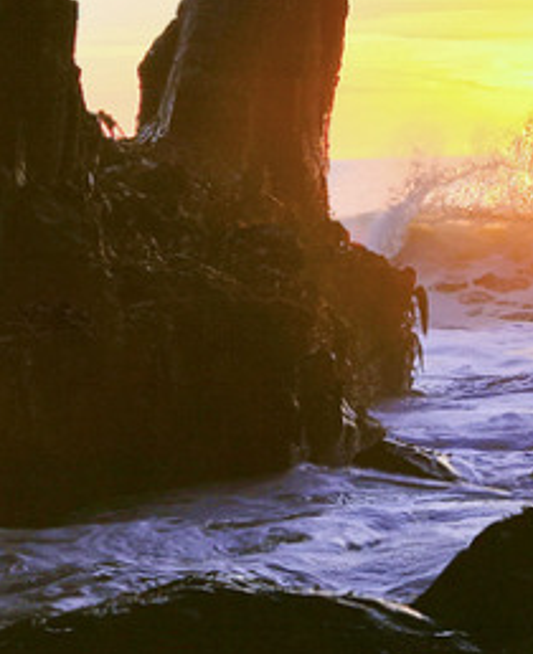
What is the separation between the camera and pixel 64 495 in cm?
1381

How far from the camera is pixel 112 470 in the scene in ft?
47.6

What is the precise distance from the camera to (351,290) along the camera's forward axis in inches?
981

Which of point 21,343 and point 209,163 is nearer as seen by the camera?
point 21,343

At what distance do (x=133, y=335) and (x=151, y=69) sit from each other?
1171cm

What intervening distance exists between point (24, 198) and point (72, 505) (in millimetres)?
2753

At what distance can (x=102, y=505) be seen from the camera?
1411 cm

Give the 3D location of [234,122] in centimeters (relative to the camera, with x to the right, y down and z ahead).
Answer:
(-48, -309, 2366)

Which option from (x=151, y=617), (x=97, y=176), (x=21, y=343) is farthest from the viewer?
(x=97, y=176)

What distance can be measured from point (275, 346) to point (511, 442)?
5.10m

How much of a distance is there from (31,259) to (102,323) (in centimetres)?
90

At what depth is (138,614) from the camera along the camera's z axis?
8.17 meters

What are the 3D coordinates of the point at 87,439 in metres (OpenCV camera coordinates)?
(-1.61, 1.02, 14.23)

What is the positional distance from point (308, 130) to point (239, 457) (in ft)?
35.1

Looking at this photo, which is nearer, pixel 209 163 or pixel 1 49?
pixel 1 49

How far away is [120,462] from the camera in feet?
47.8

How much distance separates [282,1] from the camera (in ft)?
80.4

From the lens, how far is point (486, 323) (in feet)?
130

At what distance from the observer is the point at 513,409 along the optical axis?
903 inches

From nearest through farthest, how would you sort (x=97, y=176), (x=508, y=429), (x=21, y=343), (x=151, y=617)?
(x=151, y=617) → (x=21, y=343) → (x=97, y=176) → (x=508, y=429)

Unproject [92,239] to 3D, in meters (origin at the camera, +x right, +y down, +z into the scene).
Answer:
(-1.62, -0.82, 14.70)

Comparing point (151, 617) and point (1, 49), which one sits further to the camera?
point (1, 49)

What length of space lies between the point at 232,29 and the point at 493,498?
11.4 metres
